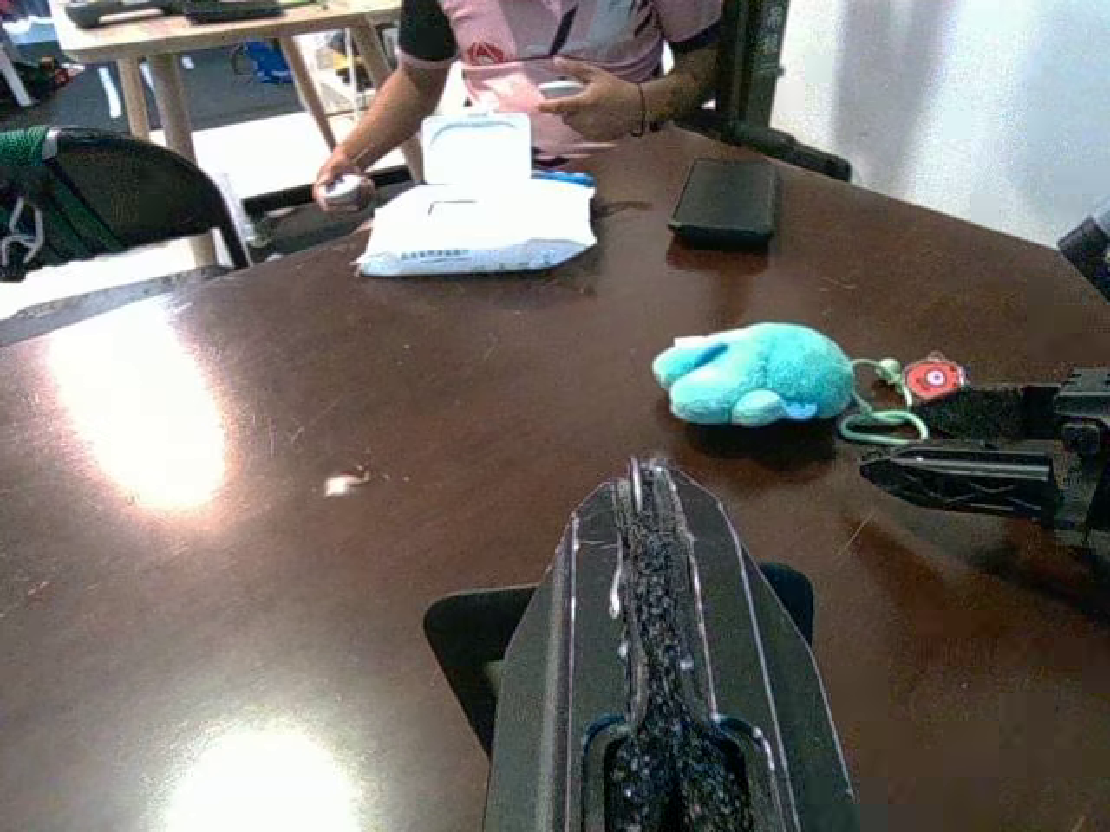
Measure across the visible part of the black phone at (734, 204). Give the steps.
Physical size ≈ 7.3 cm
Edge pixels: (679, 202), (776, 206)
Size in the image = sqrt((776 - 679)^2 + (206 - 202)^2) = 97 px
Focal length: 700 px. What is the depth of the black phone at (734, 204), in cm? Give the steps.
Depth = focal length * physical size / size in the image = 700 * 7.3 / 97 = 52.7 cm
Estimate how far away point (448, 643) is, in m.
0.10
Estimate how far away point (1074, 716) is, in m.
0.24
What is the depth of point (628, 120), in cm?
93.2
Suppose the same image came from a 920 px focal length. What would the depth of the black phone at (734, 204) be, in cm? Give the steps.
Depth = focal length * physical size / size in the image = 920 * 7.3 / 97 = 69.2 cm
